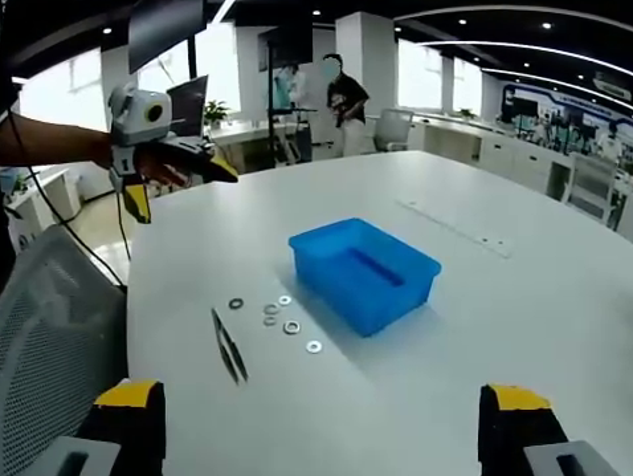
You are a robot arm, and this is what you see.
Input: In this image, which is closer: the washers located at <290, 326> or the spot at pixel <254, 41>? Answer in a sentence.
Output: Of the spot at pixel <254, 41> and the washers located at <290, 326>, the one nearer the lens is the washers located at <290, 326>.
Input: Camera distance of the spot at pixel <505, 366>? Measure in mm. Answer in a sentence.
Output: The spot at pixel <505, 366> lies at roughly 223 mm from the camera.
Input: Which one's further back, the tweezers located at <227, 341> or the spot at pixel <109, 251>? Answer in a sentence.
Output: In terms of distance to the camera, between the tweezers located at <227, 341> and the spot at pixel <109, 251> the larger belongs to the spot at pixel <109, 251>.
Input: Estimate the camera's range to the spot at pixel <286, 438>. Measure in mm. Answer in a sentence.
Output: The camera is separated from the spot at pixel <286, 438> by 184 mm.
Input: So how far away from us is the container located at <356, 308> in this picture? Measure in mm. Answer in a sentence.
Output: In camera coordinates, the container located at <356, 308> has a depth of 274 mm.
